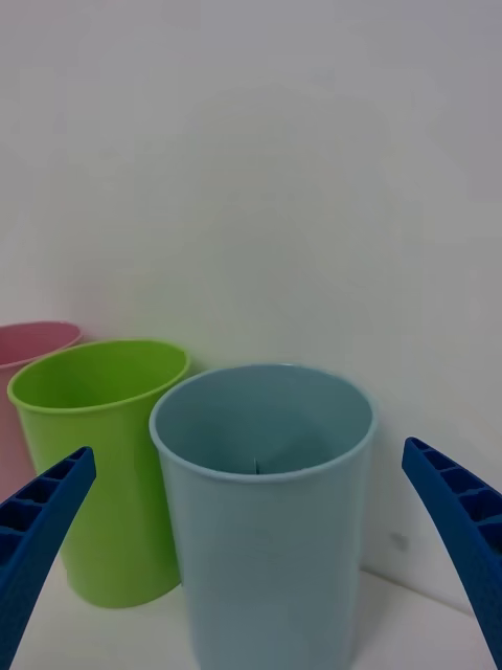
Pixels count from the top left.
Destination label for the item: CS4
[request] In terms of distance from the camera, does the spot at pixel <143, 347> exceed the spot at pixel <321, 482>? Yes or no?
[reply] yes
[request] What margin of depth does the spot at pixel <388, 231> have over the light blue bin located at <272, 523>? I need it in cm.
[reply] 7.0 centimeters
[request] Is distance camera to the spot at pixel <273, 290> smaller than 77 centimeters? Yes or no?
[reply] yes
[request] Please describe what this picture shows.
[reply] The picture shows pink, green and light blue open-topped containers standing in a row beside a plain, pale wall, with dark blue gripper fingers visible at the left and right edges.
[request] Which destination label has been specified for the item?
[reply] The specified destination label is CS4.
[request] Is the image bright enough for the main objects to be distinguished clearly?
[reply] Yes, the lighting is sufficient for the main objects to be distinguished clearly.
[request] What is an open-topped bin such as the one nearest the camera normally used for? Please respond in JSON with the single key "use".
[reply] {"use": "holding waste or storing items"}
